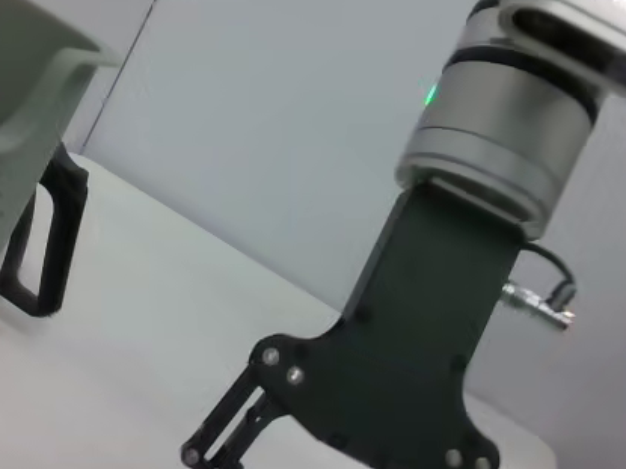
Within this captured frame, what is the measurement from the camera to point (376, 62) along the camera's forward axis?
936mm

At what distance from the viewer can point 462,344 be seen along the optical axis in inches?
13.06

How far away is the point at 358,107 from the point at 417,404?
0.65m

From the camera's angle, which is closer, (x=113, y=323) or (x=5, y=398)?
(x=5, y=398)

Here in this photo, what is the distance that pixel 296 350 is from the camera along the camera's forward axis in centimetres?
32.9

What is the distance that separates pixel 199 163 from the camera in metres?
0.99

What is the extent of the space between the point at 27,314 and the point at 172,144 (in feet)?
1.48

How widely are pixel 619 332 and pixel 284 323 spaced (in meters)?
0.33

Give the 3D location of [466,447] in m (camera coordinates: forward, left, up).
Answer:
(0.327, -0.053, -0.074)

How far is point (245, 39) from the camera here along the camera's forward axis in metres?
0.97

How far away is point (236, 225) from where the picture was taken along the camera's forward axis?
98.9cm

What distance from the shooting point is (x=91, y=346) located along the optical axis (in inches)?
22.86

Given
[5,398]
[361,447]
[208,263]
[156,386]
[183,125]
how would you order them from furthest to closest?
1. [183,125]
2. [208,263]
3. [156,386]
4. [5,398]
5. [361,447]

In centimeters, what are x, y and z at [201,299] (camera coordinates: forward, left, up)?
(76.9, 9.4, -5.5)

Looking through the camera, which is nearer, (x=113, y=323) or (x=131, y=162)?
(x=113, y=323)

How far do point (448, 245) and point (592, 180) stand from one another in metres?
0.61

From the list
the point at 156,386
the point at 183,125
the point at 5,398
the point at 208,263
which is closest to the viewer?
the point at 5,398

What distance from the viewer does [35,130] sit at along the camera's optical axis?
326 mm

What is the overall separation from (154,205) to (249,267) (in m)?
0.12

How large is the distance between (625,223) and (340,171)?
27.6cm

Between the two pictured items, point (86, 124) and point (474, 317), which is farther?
point (86, 124)

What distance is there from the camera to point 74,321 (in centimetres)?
60.0

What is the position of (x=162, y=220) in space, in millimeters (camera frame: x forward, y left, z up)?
(924, 153, 14)
